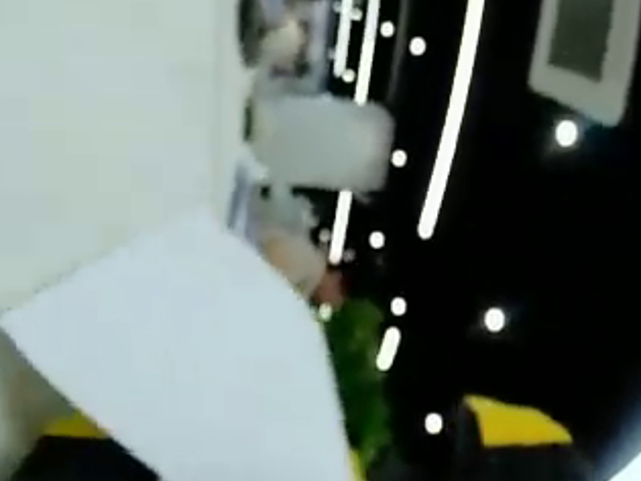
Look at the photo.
Checking: how far is the point at (104, 196) from my camera right now?
[1] 0.39 m
[2] 0.23 m
[3] 0.14 m
[3]
What's farther from the viewpoint: the point at (314, 182) or the point at (460, 153)?
[1] the point at (460, 153)
[2] the point at (314, 182)
[2]
Would the point at (340, 178) be more than 3 m from the camera in this shot?
[1] Yes
[2] No
[1]
